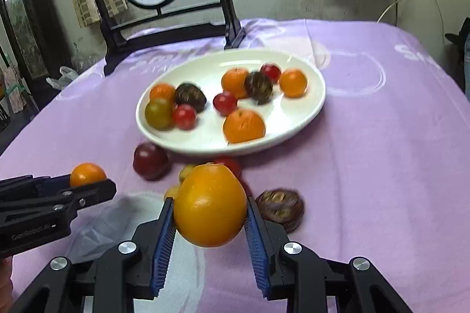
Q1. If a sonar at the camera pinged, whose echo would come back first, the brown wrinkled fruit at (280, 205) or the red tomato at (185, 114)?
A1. The brown wrinkled fruit.

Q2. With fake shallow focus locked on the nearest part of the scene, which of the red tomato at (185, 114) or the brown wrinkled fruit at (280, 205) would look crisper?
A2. The brown wrinkled fruit.

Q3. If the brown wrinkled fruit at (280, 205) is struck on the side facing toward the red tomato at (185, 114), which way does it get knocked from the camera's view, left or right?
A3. Right.

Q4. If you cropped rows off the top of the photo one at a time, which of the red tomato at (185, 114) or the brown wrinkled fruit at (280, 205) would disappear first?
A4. The red tomato.

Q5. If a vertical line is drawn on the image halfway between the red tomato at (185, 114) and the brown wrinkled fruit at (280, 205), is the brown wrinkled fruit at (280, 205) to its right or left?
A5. Right.

